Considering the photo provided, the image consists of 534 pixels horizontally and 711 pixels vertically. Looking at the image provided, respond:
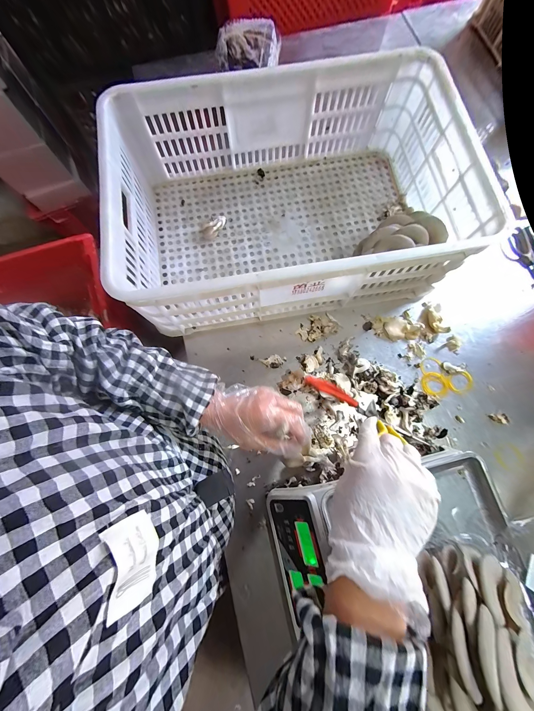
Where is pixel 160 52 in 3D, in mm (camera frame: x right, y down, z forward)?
(-319, -911, 731)

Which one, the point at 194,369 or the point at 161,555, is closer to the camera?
the point at 161,555

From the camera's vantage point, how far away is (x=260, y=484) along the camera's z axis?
44.5 centimetres

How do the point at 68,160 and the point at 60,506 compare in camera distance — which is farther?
the point at 68,160

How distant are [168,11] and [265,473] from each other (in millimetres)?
1406

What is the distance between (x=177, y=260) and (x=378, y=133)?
53.7 centimetres

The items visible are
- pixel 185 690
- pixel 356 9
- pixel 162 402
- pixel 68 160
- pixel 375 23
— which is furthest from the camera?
pixel 68 160

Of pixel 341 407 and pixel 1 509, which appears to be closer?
pixel 1 509

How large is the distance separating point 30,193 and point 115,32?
81.3 centimetres

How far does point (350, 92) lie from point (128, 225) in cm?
49.5

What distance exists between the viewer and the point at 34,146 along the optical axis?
1.002 metres

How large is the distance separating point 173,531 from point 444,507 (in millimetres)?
373

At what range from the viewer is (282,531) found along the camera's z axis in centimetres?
39.7

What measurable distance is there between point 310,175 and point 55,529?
2.391 feet

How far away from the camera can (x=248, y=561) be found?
432 millimetres

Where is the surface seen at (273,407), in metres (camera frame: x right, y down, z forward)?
(0.009, 0.066, 0.312)

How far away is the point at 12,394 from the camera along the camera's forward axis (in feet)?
0.520

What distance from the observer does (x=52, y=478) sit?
0.143 metres

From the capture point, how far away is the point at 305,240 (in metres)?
0.545

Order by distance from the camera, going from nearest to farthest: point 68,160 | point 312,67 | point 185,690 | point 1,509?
point 1,509 < point 185,690 < point 312,67 < point 68,160

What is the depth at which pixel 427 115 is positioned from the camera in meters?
0.458

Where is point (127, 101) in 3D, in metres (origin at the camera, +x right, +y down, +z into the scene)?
(-0.244, -0.444, 0.425)

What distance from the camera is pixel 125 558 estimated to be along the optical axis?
143 millimetres
